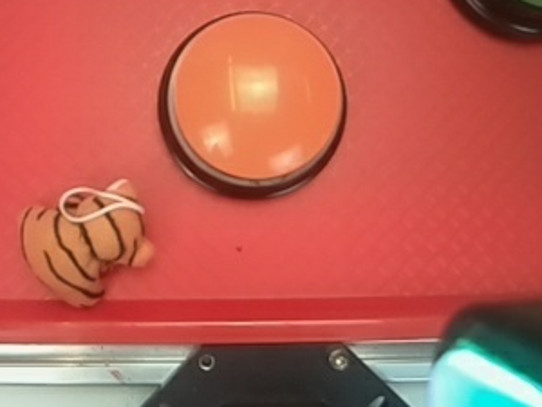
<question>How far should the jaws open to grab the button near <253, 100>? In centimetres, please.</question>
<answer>8.0</answer>
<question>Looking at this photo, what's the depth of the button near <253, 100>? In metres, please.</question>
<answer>0.258</answer>
